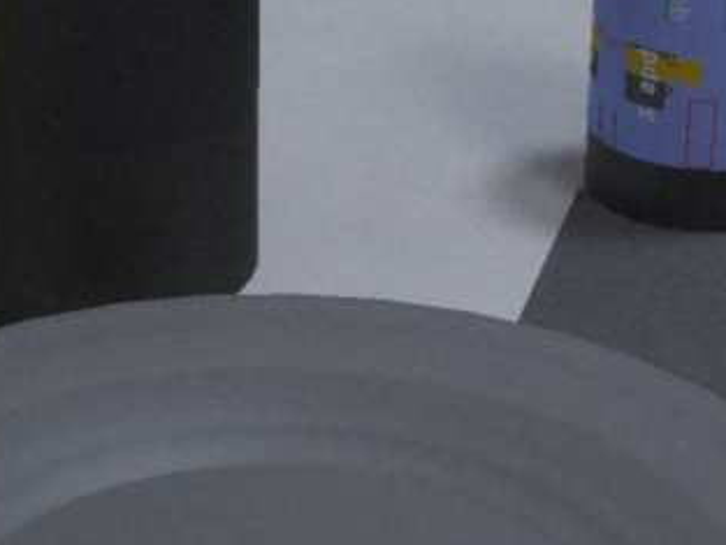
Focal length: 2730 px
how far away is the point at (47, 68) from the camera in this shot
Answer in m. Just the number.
0.524

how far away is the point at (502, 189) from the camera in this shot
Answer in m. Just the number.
0.619

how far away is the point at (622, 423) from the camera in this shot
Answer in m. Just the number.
0.496

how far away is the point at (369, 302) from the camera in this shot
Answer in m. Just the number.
0.528

